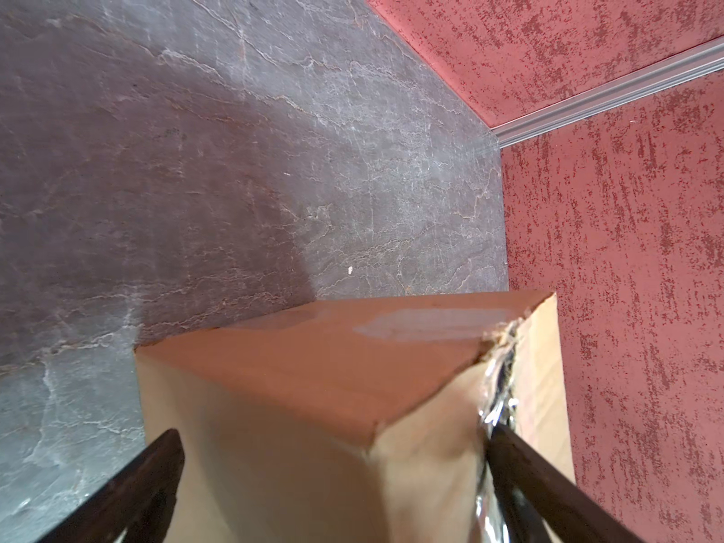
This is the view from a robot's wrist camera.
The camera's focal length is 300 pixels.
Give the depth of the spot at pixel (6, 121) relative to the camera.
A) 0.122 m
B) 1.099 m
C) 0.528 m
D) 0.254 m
A
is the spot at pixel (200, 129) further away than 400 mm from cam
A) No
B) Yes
A
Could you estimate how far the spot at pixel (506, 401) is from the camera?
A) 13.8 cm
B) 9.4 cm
B
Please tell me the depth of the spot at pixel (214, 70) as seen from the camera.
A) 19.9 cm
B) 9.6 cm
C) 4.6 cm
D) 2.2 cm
A
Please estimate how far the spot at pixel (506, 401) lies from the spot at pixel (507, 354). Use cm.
1.3 cm.
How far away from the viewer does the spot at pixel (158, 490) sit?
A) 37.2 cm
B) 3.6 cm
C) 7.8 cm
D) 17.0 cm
C
